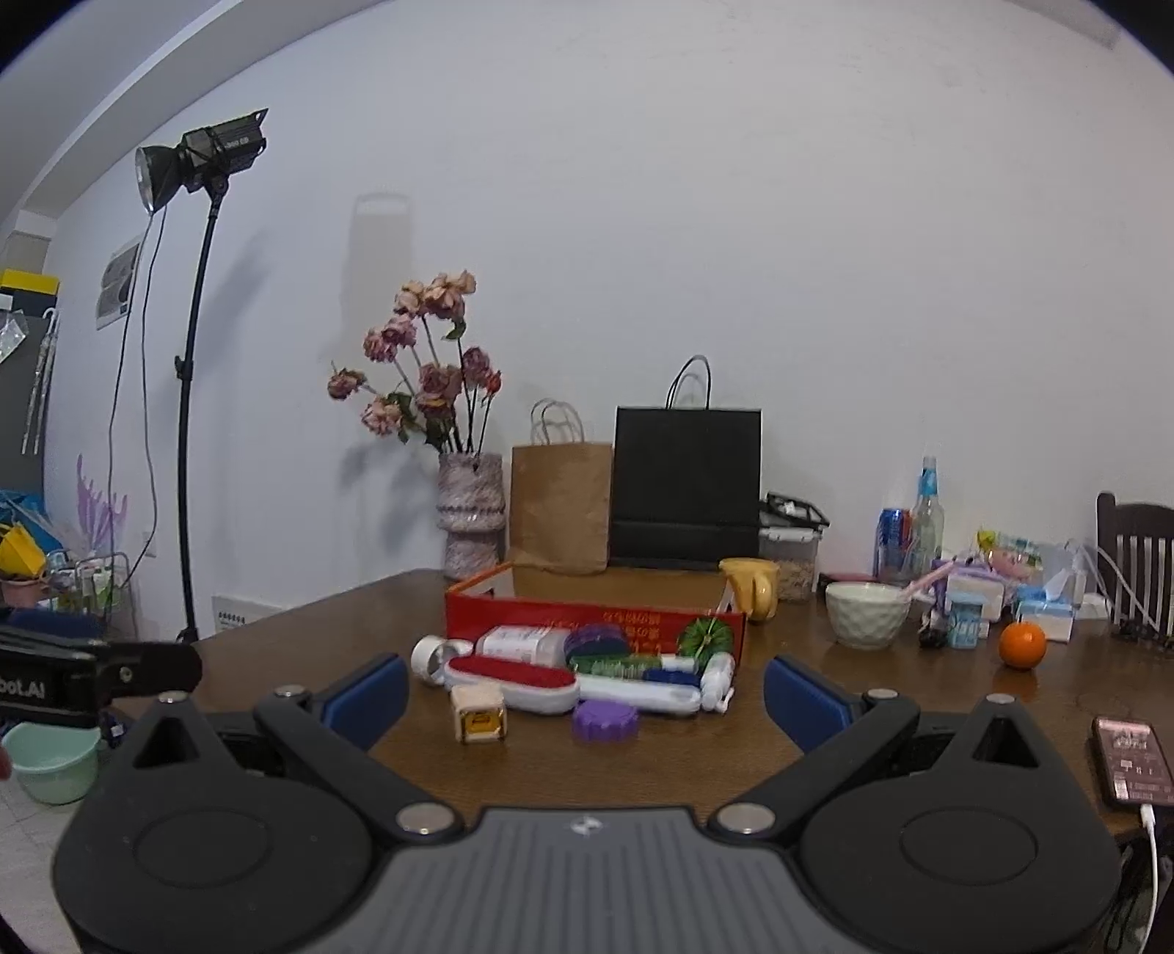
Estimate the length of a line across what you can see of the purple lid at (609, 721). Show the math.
True size ≈ 5.4 cm
Edges: (571, 720), (638, 723)
Apparent size = √((638 - 571)² + (723 - 720)²) = 67 px
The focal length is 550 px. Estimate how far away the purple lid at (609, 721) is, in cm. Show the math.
Distance from the camera = focal length × true size / apparent size = 550 × 5.4 / 67 = 44.3 cm
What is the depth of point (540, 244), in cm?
103.5
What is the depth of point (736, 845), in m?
0.05
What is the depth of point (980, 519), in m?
0.89
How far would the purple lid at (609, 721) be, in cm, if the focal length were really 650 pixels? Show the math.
Distance from the camera = focal length × true size / apparent size = 650 × 5.4 / 67 = 52.4 cm
